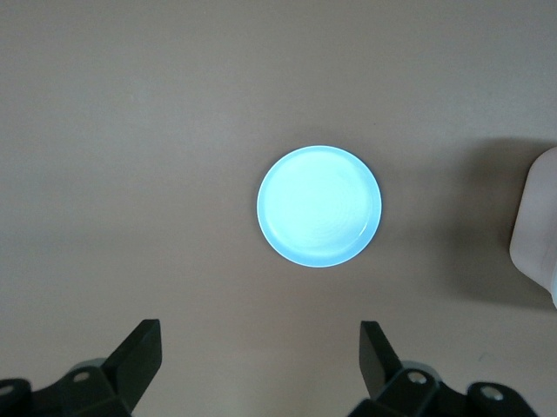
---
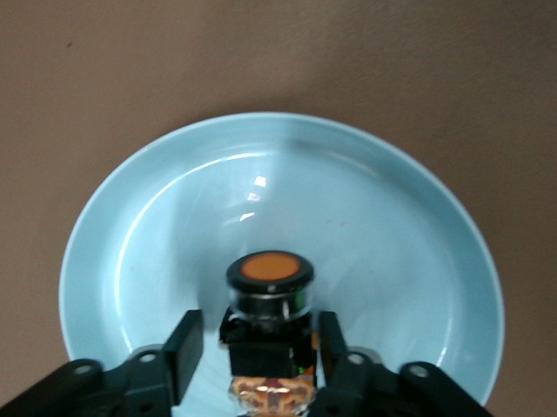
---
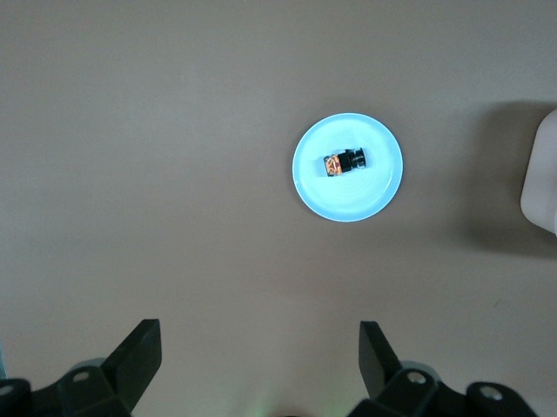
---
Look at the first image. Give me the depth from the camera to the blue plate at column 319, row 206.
About 52 cm from the camera.
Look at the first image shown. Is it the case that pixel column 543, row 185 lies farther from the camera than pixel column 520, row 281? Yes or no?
No
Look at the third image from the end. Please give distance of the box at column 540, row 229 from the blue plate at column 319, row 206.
approx 29 cm
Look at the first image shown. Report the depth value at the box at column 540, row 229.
That's 43 cm.
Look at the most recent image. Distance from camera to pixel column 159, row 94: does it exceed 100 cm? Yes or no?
No
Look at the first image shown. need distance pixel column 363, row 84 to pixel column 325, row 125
Close to 8 cm.
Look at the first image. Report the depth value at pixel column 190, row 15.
I'd estimate 48 cm.
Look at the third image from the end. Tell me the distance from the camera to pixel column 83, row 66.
I'd say 51 cm.
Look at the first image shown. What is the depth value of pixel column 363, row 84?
Estimated at 49 cm.
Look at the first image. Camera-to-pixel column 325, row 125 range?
About 50 cm.
